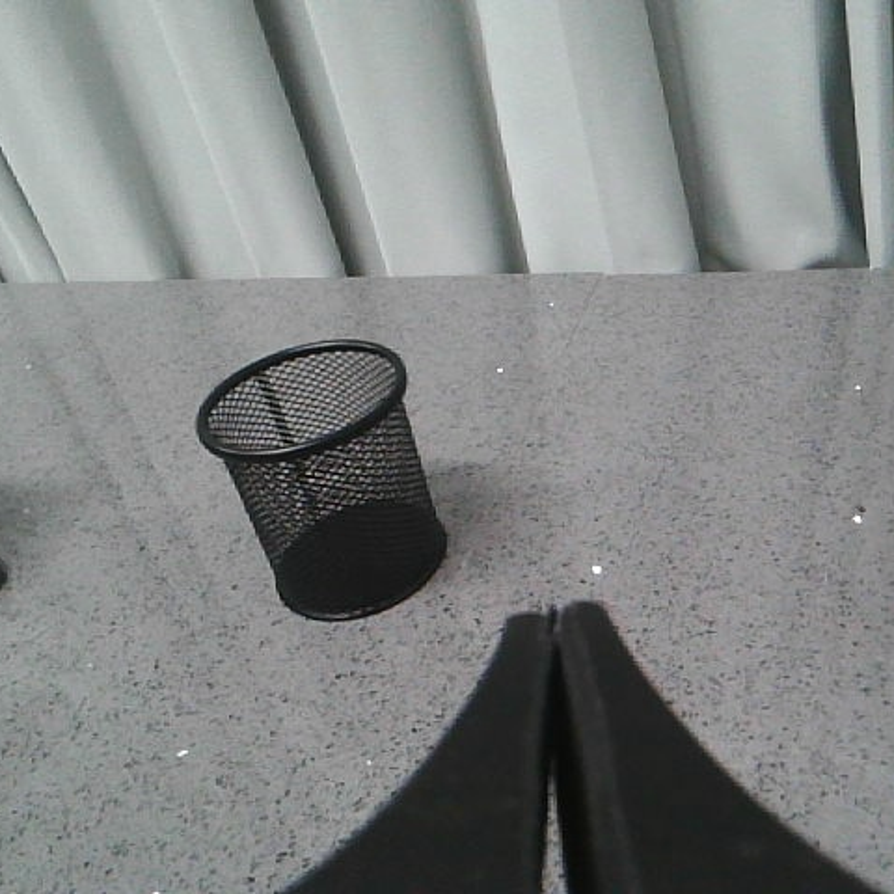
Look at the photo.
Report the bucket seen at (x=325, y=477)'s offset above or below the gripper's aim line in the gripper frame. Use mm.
You'd move 75 mm down.
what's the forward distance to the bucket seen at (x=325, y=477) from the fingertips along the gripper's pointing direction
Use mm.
235 mm in the pointing direction.
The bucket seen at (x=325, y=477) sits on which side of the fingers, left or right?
It's left for the bucket seen at (x=325, y=477).
